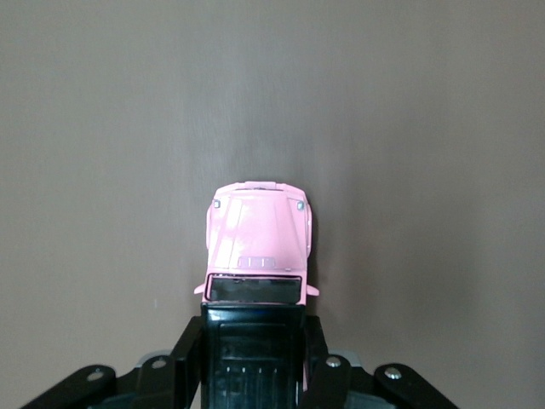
closer to viewer the surface at x=217, y=123 vs the surface at x=260, y=241:
the surface at x=260, y=241
distance from camera to the surface at x=362, y=316:
0.181 m
estimated 3D distance, the surface at x=260, y=241 to the surface at x=362, y=316:
0.076 m
camera depth of the surface at x=530, y=335:
0.179 m
the surface at x=483, y=198 distance from viewpoint:
0.176 m
Euclidean distance the surface at x=134, y=307 to the surface at x=217, y=123:
0.114 m
